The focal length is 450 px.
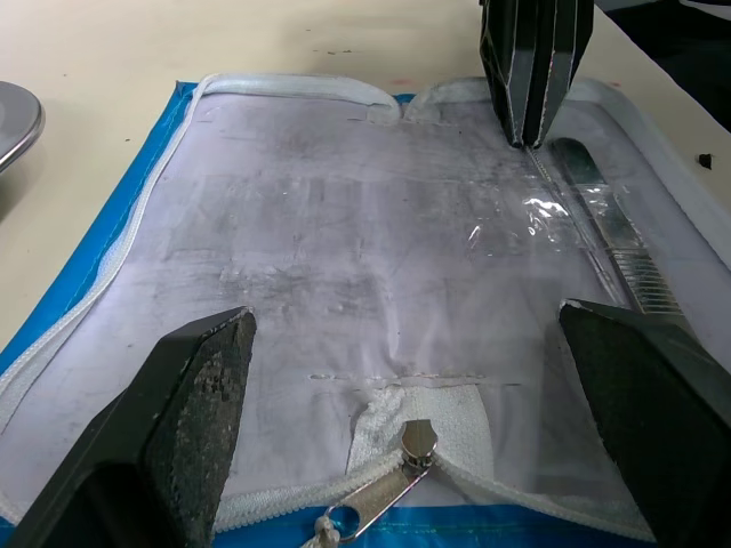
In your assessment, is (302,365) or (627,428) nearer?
(627,428)

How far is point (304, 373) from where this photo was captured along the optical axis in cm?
10.1

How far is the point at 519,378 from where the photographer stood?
0.320ft

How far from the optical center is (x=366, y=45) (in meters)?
0.244

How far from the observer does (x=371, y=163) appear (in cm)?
15.3

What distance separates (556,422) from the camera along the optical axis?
9.1 centimetres

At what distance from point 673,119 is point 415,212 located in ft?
0.392

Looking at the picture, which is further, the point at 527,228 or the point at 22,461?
the point at 527,228

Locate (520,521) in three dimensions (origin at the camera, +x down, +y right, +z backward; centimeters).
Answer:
(4.4, 2.7, -8.0)

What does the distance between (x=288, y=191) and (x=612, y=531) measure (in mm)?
119

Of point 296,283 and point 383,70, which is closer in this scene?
point 296,283

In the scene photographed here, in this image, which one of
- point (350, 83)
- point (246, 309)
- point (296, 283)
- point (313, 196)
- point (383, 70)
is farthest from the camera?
point (383, 70)

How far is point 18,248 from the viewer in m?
0.133

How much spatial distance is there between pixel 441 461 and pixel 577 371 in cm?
3.7

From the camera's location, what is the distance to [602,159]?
150mm

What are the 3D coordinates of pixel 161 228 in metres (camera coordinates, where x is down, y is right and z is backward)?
(-0.013, -0.061, -0.134)

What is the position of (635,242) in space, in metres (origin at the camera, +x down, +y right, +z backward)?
(-0.008, 0.073, -0.123)

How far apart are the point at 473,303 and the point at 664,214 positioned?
68mm

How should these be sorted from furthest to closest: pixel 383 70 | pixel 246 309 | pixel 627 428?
pixel 383 70, pixel 246 309, pixel 627 428

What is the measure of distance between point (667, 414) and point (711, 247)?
3.22 inches

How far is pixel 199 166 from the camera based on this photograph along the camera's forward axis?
0.156 m

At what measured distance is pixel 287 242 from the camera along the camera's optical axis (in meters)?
0.129

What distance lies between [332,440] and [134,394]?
0.136 feet
